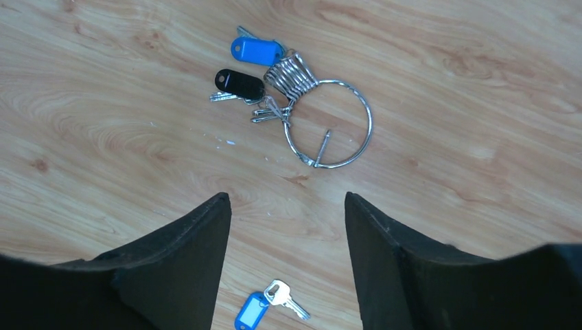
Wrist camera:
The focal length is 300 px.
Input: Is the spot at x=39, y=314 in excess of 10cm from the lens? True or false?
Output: False
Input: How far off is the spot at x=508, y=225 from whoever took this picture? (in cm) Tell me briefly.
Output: 28.2cm or so.
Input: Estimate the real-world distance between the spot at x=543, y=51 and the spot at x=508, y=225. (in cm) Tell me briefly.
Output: approx 16.4cm
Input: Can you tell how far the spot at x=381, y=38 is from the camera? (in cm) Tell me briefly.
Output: It's 27.3cm away.
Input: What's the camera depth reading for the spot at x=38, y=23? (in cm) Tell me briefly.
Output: I'd say 28.6cm.
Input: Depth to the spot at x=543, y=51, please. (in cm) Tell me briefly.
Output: Approximately 26.7cm.
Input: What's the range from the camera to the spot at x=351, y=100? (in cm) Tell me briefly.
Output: 27.9cm or so.
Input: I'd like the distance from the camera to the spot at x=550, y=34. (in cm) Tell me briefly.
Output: I'd say 26.6cm.
